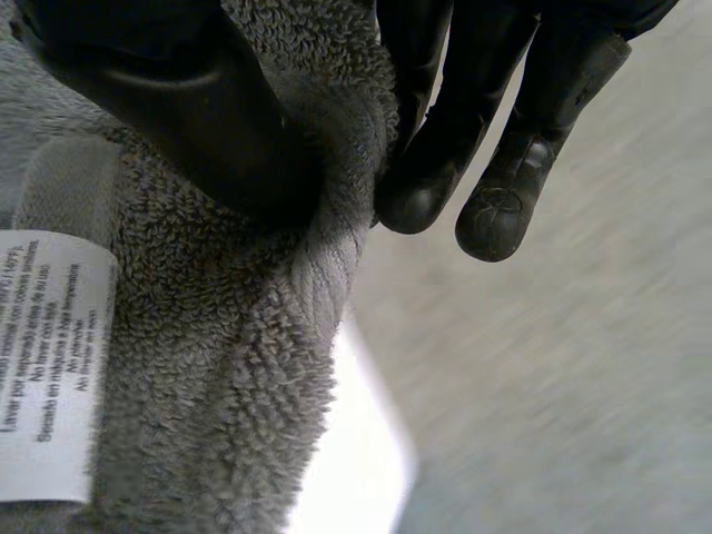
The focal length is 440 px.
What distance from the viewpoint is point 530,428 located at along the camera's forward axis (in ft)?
2.00

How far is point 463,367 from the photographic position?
627 mm

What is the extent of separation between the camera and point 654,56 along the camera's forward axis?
1.589 feet

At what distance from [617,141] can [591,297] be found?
0.627 feet

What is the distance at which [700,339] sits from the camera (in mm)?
518

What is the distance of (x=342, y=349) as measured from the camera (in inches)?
25.98

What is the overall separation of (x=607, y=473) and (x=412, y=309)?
33.9 centimetres

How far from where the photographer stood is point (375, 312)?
25.98 inches

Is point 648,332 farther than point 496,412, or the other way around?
point 496,412

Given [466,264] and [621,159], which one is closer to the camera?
[621,159]

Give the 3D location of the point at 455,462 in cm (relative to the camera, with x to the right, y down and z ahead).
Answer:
(15.6, 30.0, 65.7)

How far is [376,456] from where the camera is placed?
0.61m

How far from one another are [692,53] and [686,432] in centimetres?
44.6

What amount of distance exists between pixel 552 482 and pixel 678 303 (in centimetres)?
29.7

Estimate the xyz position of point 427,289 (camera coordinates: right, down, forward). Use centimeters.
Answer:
(10.7, 3.8, 62.5)

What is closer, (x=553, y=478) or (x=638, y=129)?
(x=638, y=129)

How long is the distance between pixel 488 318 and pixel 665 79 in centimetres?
34.5

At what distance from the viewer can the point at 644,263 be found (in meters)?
0.52

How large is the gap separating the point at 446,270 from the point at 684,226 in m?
0.28

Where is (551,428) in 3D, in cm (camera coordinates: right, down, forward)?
(27.4, 22.8, 59.9)

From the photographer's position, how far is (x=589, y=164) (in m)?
0.53
